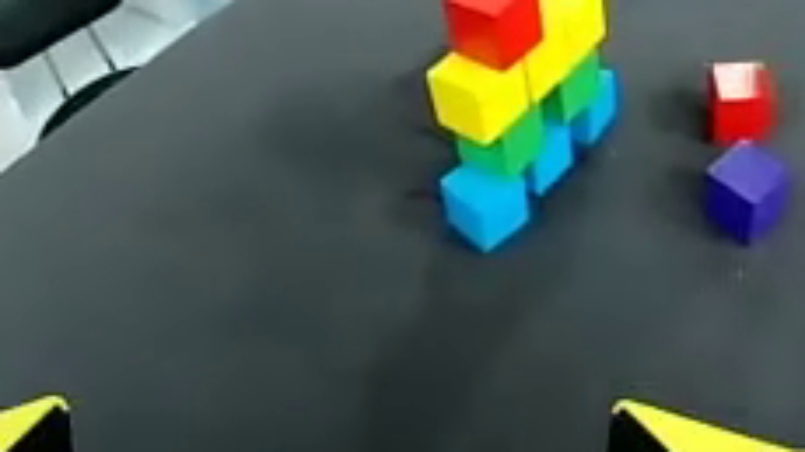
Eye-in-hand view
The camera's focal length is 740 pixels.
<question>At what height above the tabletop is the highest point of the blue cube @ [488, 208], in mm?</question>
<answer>32</answer>
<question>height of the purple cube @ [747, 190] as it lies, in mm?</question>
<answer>31</answer>
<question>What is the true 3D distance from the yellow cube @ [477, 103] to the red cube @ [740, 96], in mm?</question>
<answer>148</answer>
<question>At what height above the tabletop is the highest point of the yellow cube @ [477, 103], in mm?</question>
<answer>90</answer>
